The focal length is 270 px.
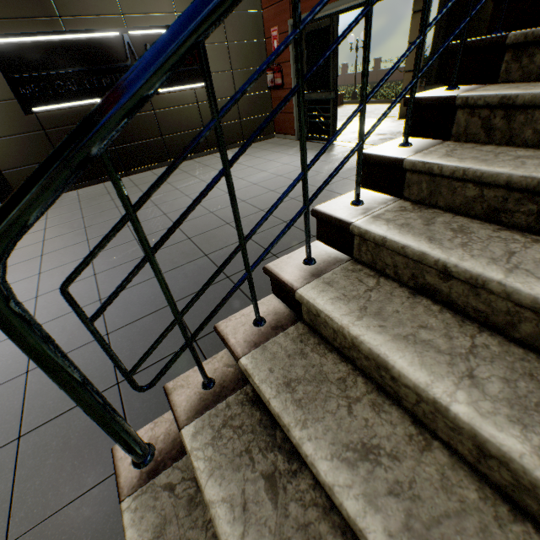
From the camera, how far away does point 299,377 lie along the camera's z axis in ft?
3.06

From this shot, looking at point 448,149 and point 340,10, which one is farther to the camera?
point 340,10

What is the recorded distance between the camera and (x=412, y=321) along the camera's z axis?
2.78 feet

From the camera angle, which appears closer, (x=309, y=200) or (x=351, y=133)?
(x=309, y=200)

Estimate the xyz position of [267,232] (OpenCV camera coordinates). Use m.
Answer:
(-0.02, -0.41, 2.97)

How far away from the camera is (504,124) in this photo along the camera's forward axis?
1019 mm

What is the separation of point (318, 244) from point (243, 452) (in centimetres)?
90

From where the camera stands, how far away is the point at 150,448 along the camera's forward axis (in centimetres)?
112

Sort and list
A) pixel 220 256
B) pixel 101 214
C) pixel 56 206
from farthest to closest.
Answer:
pixel 56 206 > pixel 101 214 > pixel 220 256

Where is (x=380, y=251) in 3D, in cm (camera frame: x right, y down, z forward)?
(42, -7, 101)

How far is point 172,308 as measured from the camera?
886 mm

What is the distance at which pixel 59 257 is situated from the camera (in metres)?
3.11

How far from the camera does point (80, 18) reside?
15.1 feet

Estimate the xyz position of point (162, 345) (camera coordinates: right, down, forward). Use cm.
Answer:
(-73, 51, 183)

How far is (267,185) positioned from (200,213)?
48.5 inches

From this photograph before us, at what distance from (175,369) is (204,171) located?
184 inches

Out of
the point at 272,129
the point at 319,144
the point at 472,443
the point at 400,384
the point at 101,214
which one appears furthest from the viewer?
the point at 272,129

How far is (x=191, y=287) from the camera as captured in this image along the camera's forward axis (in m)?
2.33

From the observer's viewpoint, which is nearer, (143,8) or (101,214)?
(101,214)

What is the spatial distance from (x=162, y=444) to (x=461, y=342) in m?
1.20

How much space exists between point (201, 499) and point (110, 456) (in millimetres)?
615

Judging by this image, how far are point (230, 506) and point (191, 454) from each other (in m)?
0.21

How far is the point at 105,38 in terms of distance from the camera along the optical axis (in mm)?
4816
